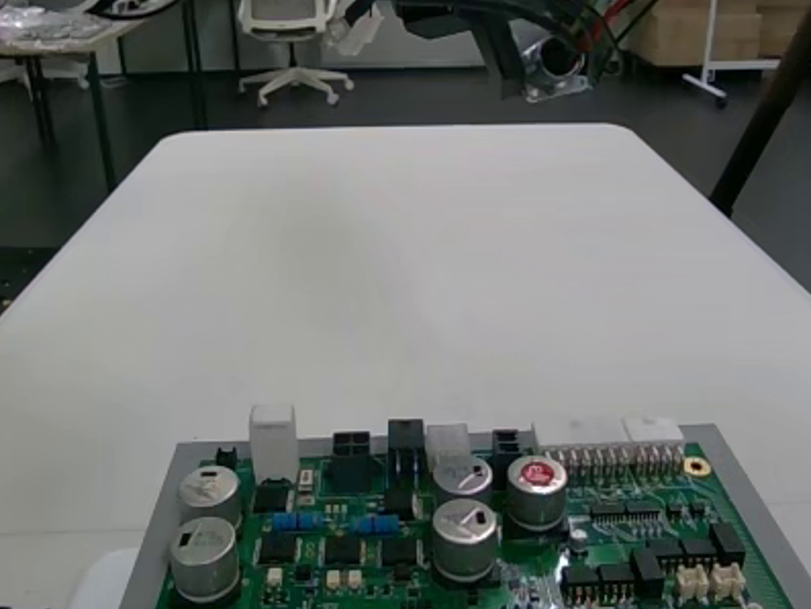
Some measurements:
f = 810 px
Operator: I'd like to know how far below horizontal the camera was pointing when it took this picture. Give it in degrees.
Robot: 26
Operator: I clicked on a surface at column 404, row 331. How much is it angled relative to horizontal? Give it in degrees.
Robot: 0
